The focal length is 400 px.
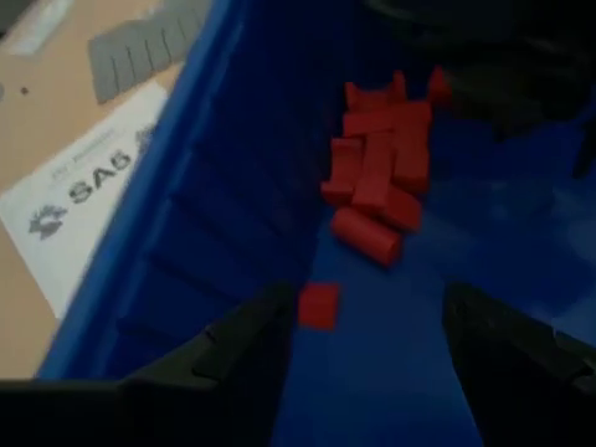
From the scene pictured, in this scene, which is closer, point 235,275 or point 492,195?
point 235,275

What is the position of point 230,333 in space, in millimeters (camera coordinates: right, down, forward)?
(-12, 20, 74)

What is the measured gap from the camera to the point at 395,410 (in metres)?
0.29

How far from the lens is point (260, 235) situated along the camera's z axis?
0.29m

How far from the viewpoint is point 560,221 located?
31.2 centimetres

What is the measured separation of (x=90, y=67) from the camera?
0.71m

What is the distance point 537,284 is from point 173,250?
10.51 inches

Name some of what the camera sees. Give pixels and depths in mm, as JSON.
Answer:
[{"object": "single red block", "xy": [318, 306], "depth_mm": 344}]

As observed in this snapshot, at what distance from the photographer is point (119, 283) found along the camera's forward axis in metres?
0.19

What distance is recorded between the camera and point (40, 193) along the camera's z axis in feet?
1.77

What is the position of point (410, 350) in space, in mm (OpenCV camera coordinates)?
(89, 101, 310)

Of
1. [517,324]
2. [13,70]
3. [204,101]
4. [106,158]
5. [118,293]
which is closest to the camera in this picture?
[517,324]

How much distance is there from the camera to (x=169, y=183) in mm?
213

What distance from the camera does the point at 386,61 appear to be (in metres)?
0.40

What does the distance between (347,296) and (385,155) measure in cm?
13.5

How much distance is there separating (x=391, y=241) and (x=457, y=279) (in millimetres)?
63

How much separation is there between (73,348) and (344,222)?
0.764 feet
